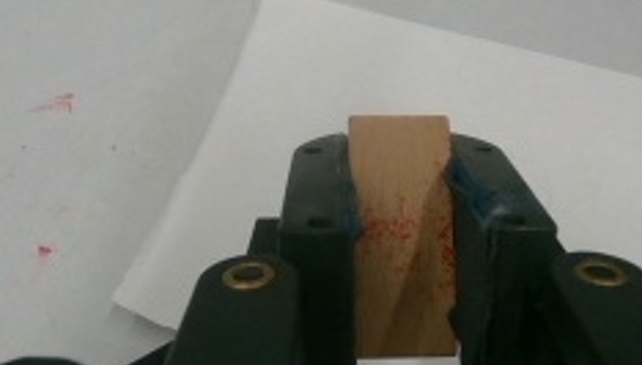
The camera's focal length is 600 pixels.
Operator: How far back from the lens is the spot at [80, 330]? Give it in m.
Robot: Estimated at 0.151 m.
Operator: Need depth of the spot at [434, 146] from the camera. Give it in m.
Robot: Roughly 0.102 m.
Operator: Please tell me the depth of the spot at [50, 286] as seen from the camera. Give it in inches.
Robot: Close to 6.2 in.
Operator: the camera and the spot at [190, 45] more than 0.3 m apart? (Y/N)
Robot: N
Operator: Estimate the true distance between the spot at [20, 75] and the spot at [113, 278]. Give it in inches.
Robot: 2.7 in
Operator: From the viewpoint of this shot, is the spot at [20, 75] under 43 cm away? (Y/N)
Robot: Y
